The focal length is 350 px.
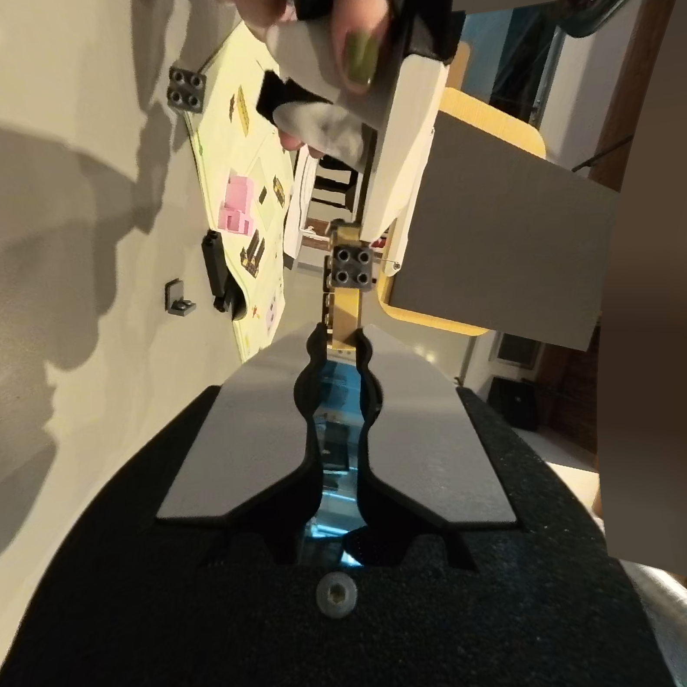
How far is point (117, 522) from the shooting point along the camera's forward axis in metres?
0.06

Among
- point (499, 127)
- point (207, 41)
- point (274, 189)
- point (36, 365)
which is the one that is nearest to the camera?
point (36, 365)

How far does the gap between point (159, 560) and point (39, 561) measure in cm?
13.7

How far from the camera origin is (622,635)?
0.159ft

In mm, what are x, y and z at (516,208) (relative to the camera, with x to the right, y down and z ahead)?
(283, -220, 583)

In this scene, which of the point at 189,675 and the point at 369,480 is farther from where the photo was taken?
the point at 369,480

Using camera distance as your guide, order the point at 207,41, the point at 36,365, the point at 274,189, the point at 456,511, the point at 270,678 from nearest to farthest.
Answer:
the point at 270,678 → the point at 456,511 → the point at 36,365 → the point at 207,41 → the point at 274,189

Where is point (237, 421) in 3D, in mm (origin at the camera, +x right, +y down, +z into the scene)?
(-25, 19, 82)

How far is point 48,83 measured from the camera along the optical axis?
10.4 centimetres

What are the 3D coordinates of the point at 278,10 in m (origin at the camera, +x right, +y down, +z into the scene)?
(-0.024, -0.120, 0.130)

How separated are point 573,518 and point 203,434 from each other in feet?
0.25

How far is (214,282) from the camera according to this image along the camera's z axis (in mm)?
258

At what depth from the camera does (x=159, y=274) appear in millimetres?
186

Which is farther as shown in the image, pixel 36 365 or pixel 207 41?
pixel 207 41

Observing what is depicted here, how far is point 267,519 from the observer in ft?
0.21

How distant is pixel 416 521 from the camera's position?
6.4 cm

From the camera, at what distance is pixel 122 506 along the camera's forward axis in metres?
0.06

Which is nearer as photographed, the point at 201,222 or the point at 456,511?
the point at 456,511

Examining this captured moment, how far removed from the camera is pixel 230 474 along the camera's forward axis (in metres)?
0.07

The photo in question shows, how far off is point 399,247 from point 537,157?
28.8cm

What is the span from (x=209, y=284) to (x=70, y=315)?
0.13 metres

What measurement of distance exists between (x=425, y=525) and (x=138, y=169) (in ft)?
0.57

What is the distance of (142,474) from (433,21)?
0.474 ft
